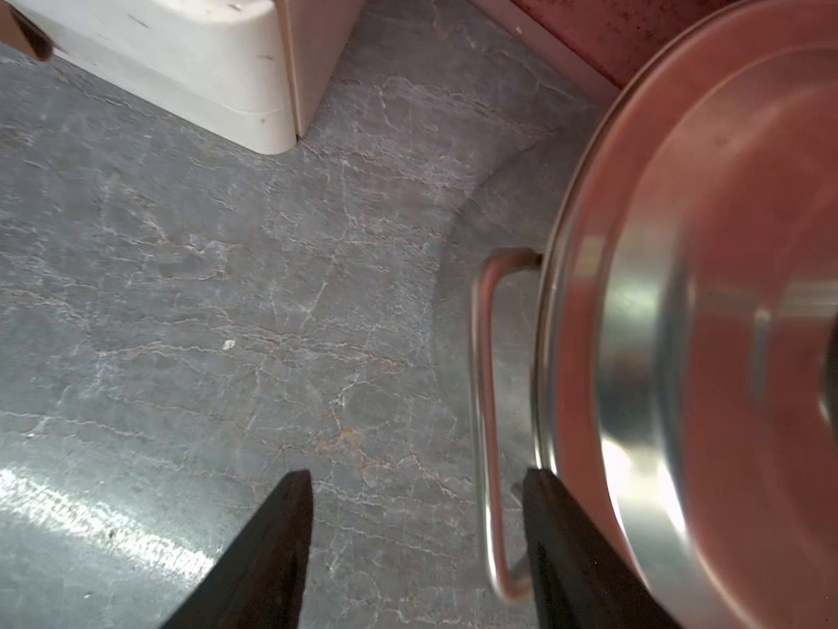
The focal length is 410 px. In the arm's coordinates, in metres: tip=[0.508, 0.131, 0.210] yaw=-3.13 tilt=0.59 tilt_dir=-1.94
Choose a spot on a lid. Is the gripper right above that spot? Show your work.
Lid: at (773, 346)
Spot straight below the gripper: (348, 363)
Gap right in the picture ≈ 0.125 m
Gap up in the picture ≈ 0.029 m
Picture right, in the arm's axes = (cos(yaw), sin(yaw)) = (cos(-3.13), sin(-3.13)) = (-1.000, -0.012)
Picture up, in the arm's axes = (-sin(yaw), cos(yaw)) = (0.012, -1.000)
Move = gap right × picture right + gap up × picture up = 0.125 × (-1.000, -0.012) + 0.029 × (0.012, -1.000) = (-0.125, -0.031) m
New position = tip + move = (0.508, 0.131) + (-0.125, -0.031) = (0.383, 0.100) m
Length of the move = √((-0.125)² + (-0.031)²) = 0.129 m
Lined up (within 0.02 m)? 0.129 ≥ 0.02, so no
